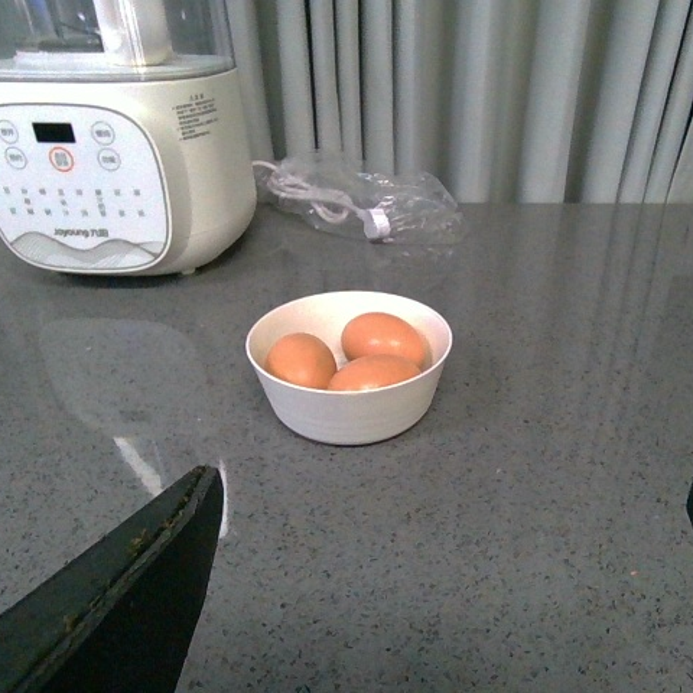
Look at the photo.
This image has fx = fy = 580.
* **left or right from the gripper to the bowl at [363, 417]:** left
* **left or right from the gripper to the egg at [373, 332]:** left
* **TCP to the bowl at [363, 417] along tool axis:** 0.166 m
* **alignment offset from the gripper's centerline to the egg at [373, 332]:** left by 0.024 m, down by 0.096 m
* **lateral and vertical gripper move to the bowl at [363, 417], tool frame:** left by 0.027 m, down by 0.109 m
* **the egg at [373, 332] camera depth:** 0.353 m
